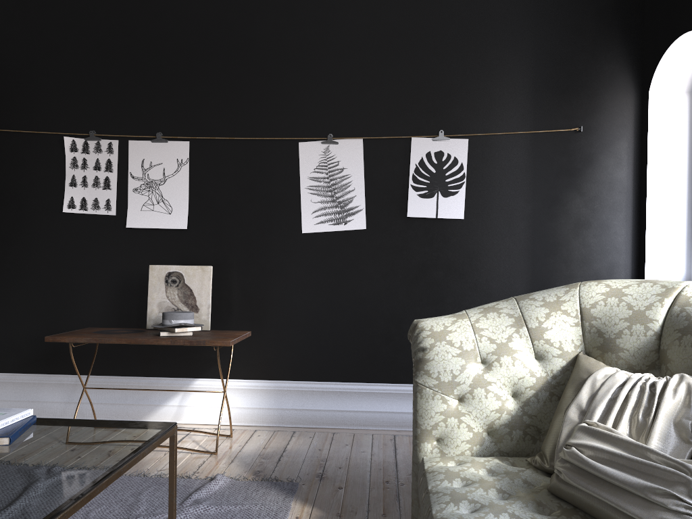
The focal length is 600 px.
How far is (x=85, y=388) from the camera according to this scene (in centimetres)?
391

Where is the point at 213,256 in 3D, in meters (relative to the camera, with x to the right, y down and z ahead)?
(-0.97, -0.11, 4.39)

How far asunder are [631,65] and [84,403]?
4.62 m

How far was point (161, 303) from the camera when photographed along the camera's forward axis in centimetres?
410

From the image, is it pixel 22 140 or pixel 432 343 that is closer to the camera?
pixel 432 343

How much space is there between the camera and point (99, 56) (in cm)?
443

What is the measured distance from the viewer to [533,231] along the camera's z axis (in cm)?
424

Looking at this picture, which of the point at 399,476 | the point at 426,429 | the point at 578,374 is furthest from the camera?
the point at 399,476

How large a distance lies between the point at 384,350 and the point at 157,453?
5.46 feet

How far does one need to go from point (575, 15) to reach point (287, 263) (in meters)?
2.69

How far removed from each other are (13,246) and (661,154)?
4.70 metres

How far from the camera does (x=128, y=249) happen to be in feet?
14.5

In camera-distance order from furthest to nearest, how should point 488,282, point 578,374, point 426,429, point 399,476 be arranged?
point 488,282, point 399,476, point 426,429, point 578,374

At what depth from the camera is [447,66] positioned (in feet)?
14.0

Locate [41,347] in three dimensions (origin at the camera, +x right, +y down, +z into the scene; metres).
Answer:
(-2.27, 0.56, 4.47)

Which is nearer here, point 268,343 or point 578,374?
point 578,374

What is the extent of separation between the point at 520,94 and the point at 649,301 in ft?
7.90

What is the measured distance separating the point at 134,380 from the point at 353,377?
63.6 inches

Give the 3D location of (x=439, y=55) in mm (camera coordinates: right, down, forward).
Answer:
(668, -1544, 4275)

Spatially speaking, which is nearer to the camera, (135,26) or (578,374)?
(578,374)

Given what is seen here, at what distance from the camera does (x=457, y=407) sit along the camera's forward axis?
7.94 ft

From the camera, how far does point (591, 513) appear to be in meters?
1.71

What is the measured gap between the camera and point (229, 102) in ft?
14.3
